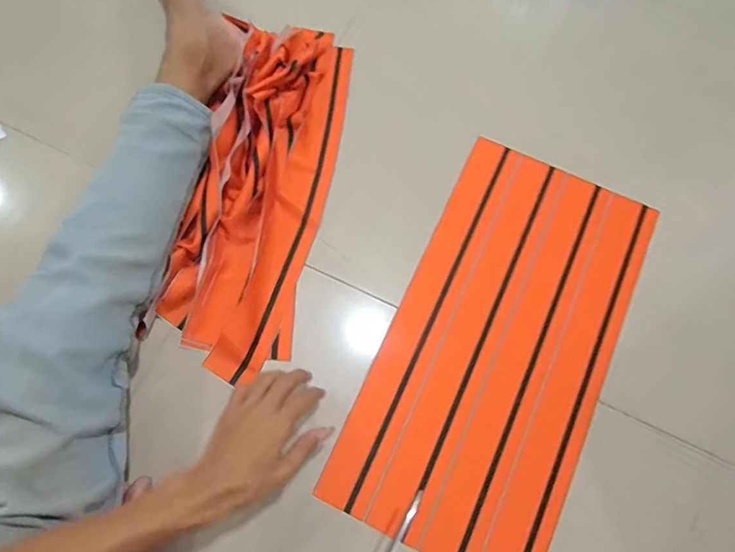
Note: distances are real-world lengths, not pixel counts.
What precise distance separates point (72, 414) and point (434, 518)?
0.378m

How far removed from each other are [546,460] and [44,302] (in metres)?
0.532

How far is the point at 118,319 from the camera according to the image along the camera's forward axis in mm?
465

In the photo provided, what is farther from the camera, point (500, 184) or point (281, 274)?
point (500, 184)

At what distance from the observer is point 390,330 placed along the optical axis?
23.10 inches

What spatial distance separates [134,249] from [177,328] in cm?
10.0

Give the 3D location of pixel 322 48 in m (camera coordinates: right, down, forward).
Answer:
(-0.065, -0.308, 0.705)

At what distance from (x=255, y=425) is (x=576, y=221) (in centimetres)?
46.0

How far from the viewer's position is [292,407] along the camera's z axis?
0.465 m

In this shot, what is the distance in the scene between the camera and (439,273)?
615mm

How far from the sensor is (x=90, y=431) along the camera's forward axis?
1.388 feet

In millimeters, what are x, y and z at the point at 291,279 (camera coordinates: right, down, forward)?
(-92, 5, 589)

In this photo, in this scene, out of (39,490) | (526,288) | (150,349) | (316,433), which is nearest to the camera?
(39,490)

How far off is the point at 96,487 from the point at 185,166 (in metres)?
0.358

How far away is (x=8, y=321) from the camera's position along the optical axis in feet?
1.325

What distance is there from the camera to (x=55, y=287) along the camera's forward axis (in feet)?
1.437

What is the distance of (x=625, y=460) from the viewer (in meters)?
0.643

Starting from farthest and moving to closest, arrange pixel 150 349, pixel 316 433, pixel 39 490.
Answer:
pixel 150 349 > pixel 316 433 > pixel 39 490

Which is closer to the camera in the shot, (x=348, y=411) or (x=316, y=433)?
(x=316, y=433)

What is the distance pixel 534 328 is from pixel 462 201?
0.176 m

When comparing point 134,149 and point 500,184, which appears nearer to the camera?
point 134,149

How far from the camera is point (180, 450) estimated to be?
534mm

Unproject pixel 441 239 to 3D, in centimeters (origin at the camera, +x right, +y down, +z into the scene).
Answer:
(8.7, -4.3, 63.2)
